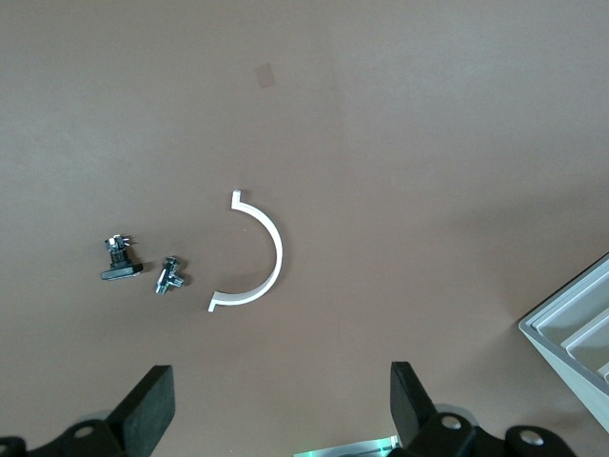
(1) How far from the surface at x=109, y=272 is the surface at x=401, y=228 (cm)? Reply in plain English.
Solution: Straight-line distance, the surface at x=401, y=228 to the surface at x=109, y=272: 45.0 centimeters.
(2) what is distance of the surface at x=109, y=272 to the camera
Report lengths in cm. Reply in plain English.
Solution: Looking through the camera, the surface at x=109, y=272 is about 55.5 centimeters away.
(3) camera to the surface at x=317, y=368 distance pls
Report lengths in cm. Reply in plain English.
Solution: In this image, the depth of the surface at x=317, y=368 is roughly 62.9 centimeters.
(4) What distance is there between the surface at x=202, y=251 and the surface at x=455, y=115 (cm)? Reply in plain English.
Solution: The vector from the surface at x=202, y=251 to the surface at x=455, y=115 has a length of 43.0 centimeters.
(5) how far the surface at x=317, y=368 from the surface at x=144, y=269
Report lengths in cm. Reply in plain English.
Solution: The distance separating the surface at x=317, y=368 and the surface at x=144, y=269 is roughly 32.8 centimeters.
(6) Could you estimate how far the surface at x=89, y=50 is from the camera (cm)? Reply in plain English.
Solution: The surface at x=89, y=50 is at a depth of 50.0 centimeters.
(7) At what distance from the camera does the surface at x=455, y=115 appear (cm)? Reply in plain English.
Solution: The depth of the surface at x=455, y=115 is 53.4 centimeters.
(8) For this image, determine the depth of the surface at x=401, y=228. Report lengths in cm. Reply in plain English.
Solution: The camera depth at the surface at x=401, y=228 is 57.3 centimeters.
